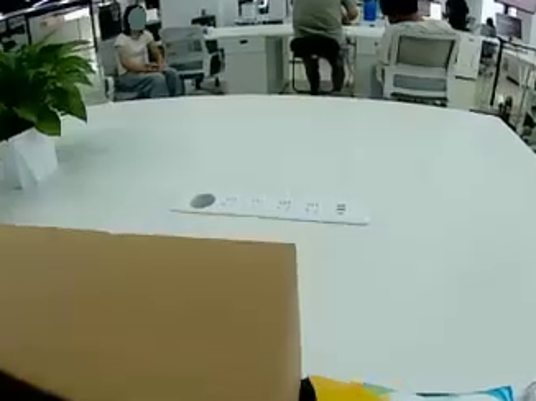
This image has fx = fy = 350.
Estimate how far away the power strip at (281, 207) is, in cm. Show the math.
Physical size ≈ 27.5 cm
Opposite edges: (183, 201), (367, 214)
Size in the image = sqrt((367 - 183)^2 + (214 - 201)^2) = 184 px
Depth = focal length * physical size / size in the image = 350 * 27.5 / 184 = 52.3 cm
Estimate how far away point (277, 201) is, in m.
0.512
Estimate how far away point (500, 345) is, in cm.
28.8
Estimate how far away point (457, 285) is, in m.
0.363
